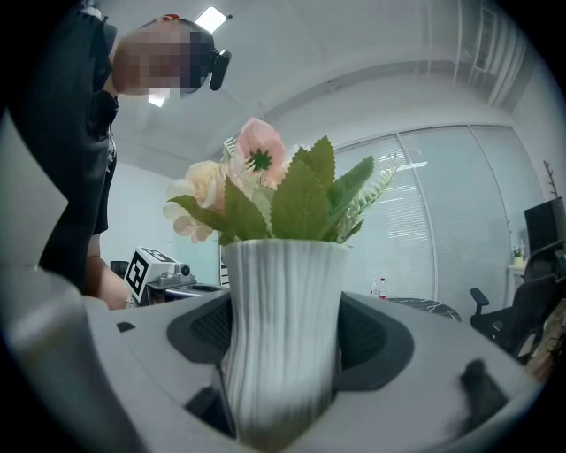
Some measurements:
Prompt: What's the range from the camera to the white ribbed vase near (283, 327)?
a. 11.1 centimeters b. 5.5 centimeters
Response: b. 5.5 centimeters

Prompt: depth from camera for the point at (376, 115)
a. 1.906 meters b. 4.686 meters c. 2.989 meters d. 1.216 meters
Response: d. 1.216 meters

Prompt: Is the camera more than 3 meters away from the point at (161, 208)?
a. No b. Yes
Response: a. No

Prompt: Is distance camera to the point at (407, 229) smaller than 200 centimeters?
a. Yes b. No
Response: a. Yes

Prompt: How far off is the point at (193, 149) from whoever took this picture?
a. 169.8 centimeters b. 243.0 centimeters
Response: b. 243.0 centimeters

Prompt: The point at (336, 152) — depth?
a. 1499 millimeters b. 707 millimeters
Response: a. 1499 millimeters

